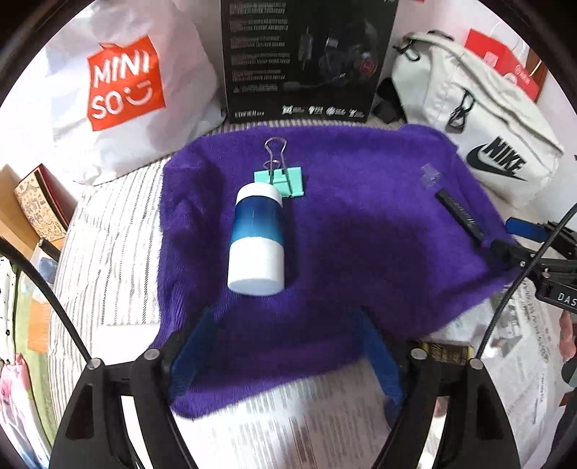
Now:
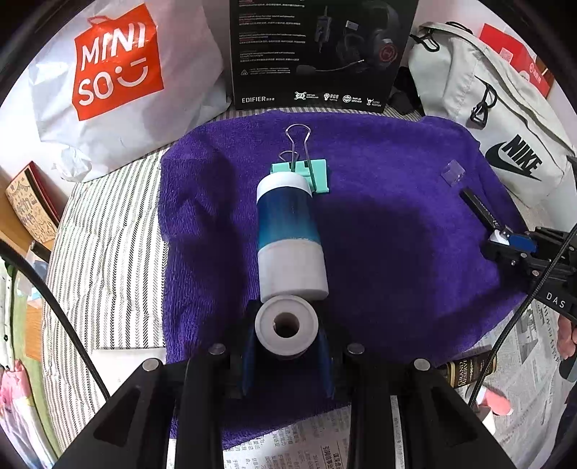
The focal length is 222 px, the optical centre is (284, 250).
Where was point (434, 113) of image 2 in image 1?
[415, 121]
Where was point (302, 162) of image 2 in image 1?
[280, 170]
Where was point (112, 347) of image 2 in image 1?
[115, 324]
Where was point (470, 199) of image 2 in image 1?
[445, 200]
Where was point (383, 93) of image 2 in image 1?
[366, 104]
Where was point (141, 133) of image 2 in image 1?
[146, 144]
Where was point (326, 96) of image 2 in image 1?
[312, 109]
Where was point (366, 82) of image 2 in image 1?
[349, 95]
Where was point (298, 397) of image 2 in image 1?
[268, 368]
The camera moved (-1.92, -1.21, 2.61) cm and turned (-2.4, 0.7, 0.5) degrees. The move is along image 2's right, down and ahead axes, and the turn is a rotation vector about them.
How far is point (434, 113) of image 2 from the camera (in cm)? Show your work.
Same point in image 1: (415, 121)
Lens distortion: too large to triangulate
Estimated depth ≈ 22.7 cm
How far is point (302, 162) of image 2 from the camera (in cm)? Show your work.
Same point in image 1: (280, 170)
Lens distortion: small
With the camera's turn undone = (280, 170) rotated by (2.4, -0.7, -0.5) degrees = (276, 159)
Shift in x = 276 − 302 = -26 px
Pixels from centre = 276 − 284 = -8 px
Depth = (focal length × move right − pixels from centre × move ahead) / shift = (222 × (-1.92) − (-8) × 2.61) / (-26) = (-426.24 − (-20.88)) / (-26) = -405.36 / (-26) = 15.6 cm
